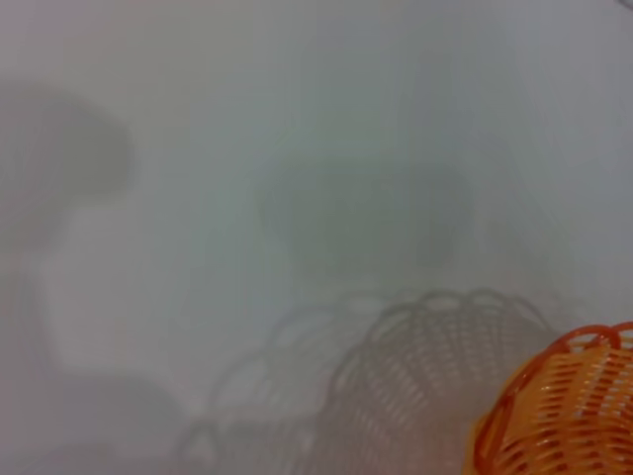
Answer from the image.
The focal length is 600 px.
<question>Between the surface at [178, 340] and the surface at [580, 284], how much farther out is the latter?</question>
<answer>The surface at [580, 284] is farther by 14.3 cm.</answer>
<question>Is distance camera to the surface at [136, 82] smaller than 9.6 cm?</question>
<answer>No.</answer>
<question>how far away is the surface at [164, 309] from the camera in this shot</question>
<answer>Looks like 19.0 cm.</answer>
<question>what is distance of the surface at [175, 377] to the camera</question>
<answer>Roughly 18.8 cm.</answer>
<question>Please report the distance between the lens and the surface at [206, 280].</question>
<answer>Maybe 20.0 cm.</answer>
